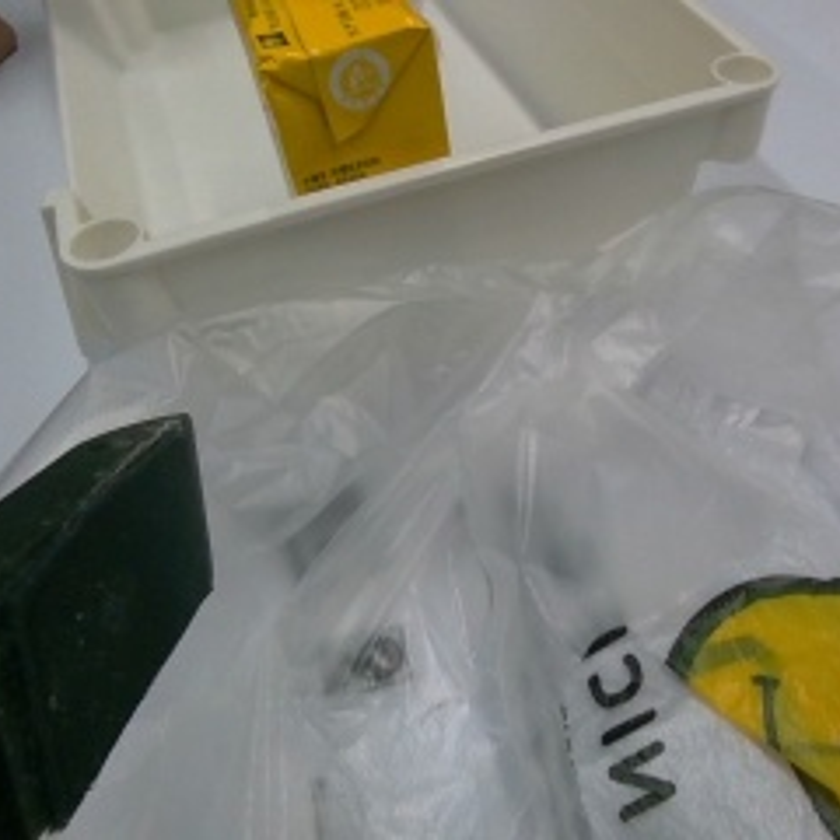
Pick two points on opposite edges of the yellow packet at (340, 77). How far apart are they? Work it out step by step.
True span: about 4.1 cm
Edge pixels: (265, 100), (436, 49)
Apparent span = sqrt((436 - 265)^2 + (100 - 49)^2) = 178 px
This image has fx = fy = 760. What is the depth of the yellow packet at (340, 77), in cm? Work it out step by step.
Depth = focal length * true span / apparent span = 760 * 4.1 / 178 = 17.5 cm
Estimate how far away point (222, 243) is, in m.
0.175
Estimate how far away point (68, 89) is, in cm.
32.7
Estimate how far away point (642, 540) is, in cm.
20.4
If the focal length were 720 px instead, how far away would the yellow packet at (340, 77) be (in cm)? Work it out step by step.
Depth = focal length * true span / apparent span = 720 * 4.1 / 178 = 16.6 cm
